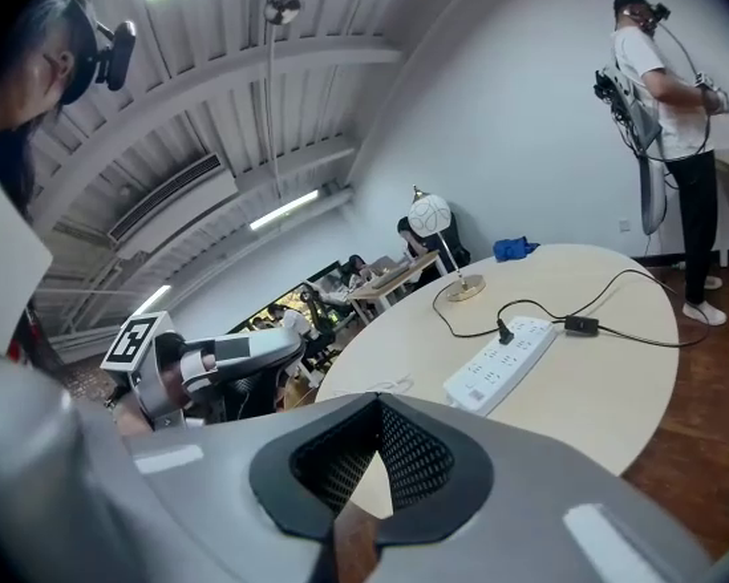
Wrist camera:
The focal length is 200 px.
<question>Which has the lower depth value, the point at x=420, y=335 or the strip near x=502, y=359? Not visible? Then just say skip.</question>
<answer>strip near x=502, y=359</answer>
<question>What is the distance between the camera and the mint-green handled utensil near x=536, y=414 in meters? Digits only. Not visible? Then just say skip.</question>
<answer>skip</answer>
